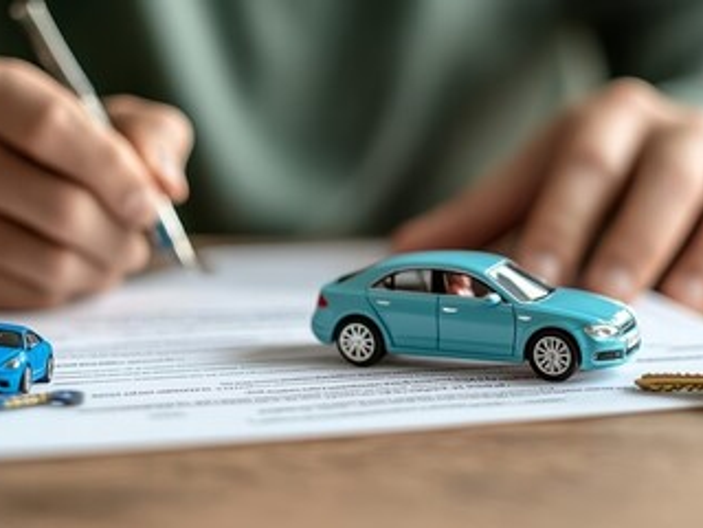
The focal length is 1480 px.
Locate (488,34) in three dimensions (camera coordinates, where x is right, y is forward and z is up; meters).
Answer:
(0.14, 1.47, 0.23)

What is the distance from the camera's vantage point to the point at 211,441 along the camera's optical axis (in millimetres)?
539

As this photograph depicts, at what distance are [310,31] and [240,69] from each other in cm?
8

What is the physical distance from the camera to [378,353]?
0.67 meters

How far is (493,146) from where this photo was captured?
1524 millimetres

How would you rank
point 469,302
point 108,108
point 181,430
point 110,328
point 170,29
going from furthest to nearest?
point 170,29 > point 108,108 > point 110,328 > point 469,302 > point 181,430

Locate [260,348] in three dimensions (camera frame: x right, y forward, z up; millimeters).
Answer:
(-44, 715, -41)

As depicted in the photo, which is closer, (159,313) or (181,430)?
(181,430)

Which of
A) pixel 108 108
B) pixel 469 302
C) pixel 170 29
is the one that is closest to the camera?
pixel 469 302

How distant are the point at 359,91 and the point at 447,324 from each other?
0.82 metres

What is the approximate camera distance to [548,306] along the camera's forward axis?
25.3 inches

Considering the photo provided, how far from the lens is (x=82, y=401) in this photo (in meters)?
0.59

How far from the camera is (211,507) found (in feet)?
1.55

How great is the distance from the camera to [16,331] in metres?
0.62

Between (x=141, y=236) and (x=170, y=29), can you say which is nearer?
(x=141, y=236)

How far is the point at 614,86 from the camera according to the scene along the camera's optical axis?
3.40ft

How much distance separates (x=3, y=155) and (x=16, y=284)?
0.24 ft

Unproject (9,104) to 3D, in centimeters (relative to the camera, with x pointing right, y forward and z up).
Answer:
(-19, 83, 9)

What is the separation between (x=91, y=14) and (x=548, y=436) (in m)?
0.90

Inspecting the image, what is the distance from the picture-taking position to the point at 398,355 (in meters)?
0.68

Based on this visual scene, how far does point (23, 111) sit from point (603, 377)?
0.37 metres

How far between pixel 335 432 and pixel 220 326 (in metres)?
0.24

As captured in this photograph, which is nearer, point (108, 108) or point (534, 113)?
point (108, 108)
